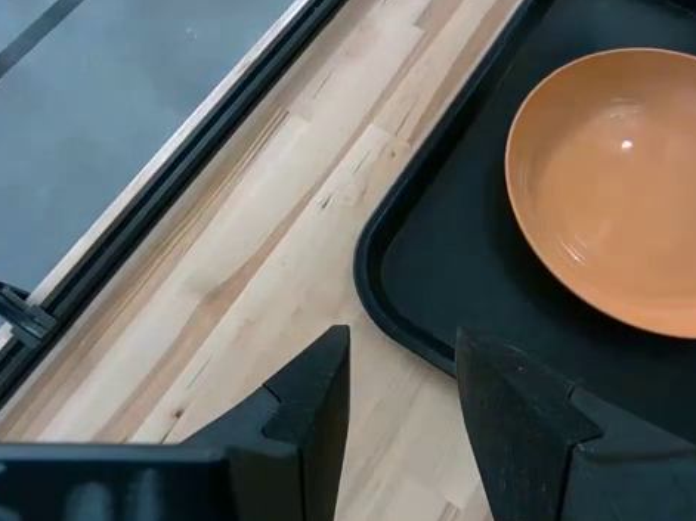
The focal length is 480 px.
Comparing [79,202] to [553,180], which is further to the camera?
[79,202]

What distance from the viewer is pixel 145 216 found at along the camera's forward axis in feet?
1.292

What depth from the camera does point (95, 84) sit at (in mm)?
1541

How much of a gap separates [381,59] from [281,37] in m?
0.095

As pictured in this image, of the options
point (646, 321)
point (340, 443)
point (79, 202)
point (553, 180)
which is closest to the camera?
point (340, 443)

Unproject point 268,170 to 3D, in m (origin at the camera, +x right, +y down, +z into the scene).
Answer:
(-0.068, -0.078, 0.417)

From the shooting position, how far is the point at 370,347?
36.2cm

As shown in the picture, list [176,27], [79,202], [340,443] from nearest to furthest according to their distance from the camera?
1. [340,443]
2. [79,202]
3. [176,27]

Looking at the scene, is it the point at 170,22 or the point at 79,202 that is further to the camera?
the point at 170,22

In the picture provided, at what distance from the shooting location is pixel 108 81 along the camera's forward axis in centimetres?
154.3

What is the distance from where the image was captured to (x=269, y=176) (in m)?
0.415

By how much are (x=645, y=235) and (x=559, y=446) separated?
384 mm

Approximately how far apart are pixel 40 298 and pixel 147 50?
4.783 ft

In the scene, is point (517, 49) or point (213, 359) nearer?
point (213, 359)

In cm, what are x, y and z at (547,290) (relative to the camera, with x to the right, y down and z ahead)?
(15.7, 2.3, 36.9)

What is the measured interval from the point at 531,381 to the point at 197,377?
32.6 cm

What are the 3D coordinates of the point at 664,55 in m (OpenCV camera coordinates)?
(0.271, -0.176, 0.398)

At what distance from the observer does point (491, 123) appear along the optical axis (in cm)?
42.2

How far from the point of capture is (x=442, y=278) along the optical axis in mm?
376

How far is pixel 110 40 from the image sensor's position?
1594 mm

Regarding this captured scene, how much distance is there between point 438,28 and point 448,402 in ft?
1.145

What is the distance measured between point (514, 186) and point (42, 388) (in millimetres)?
393

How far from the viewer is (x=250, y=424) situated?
0.062m
